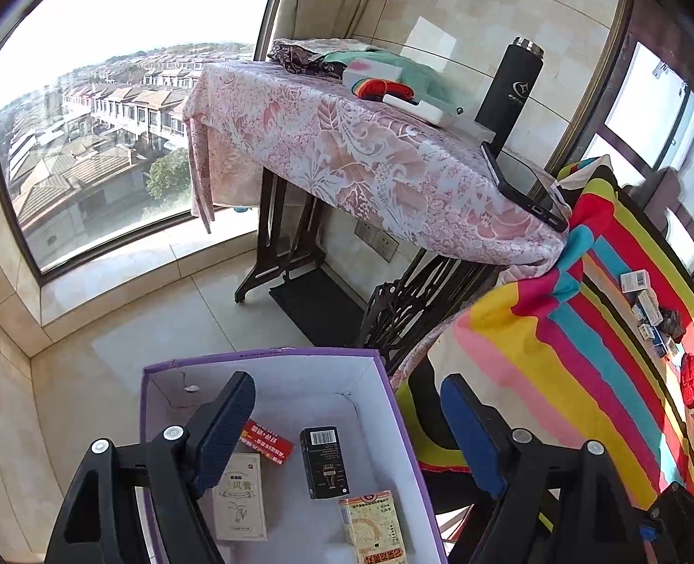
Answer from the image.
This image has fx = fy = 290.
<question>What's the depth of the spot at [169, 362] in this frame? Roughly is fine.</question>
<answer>9 in</answer>
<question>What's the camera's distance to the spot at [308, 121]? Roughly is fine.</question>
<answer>13 in</answer>
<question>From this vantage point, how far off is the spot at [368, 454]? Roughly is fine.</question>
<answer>12 in</answer>
